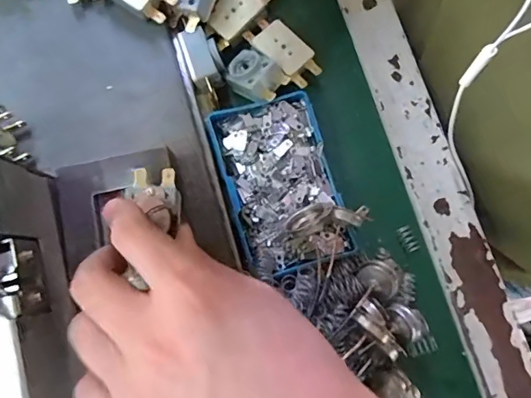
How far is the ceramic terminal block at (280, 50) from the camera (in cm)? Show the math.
Edges: (265, 27), (317, 75)
Actual size ≈ 5.2 cm
Size in pixels = √((317 - 265)² + (75 - 27)²) = 71 px
Focal length ≈ 450 px
Depth = focal length × actual size / size in pixels = 450 × 5.2 / 71 = 33.0 cm
